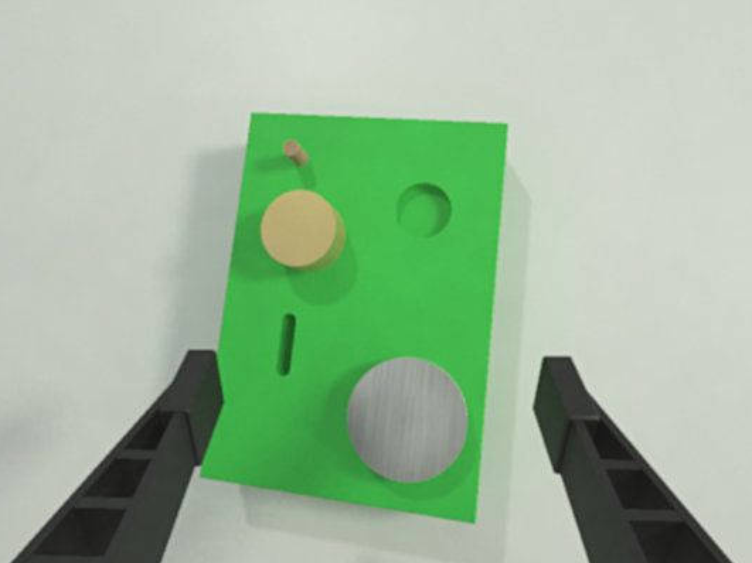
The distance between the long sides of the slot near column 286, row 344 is 0.2 inches.
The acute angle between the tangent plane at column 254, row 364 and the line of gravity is 90 degrees.
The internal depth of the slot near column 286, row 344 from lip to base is 0.3 inches.
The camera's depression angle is 80 degrees.
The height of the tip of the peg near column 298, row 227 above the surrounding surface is 0.6 inches.
